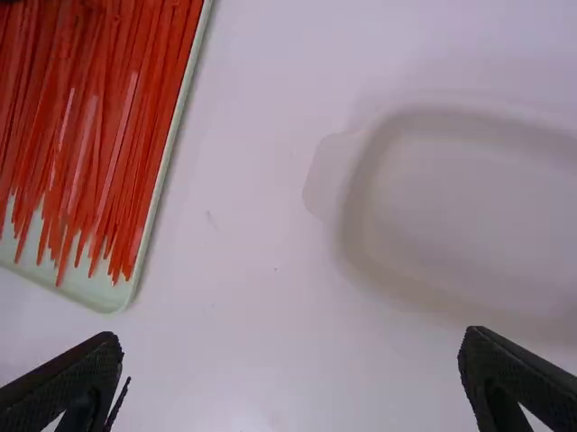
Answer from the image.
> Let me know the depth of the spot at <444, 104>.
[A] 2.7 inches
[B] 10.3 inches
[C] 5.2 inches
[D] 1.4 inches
[B] 10.3 inches
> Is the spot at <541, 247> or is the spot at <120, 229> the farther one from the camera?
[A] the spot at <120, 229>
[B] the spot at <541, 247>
[A] the spot at <120, 229>
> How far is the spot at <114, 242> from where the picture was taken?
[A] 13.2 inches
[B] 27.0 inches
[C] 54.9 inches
[A] 13.2 inches
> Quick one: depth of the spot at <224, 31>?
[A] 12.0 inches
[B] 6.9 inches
[A] 12.0 inches
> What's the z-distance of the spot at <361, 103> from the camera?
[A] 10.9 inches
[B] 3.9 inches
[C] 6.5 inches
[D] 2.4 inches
[A] 10.9 inches
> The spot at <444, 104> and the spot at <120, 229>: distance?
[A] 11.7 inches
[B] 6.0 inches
[A] 11.7 inches
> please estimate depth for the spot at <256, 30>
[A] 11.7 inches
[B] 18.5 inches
[A] 11.7 inches
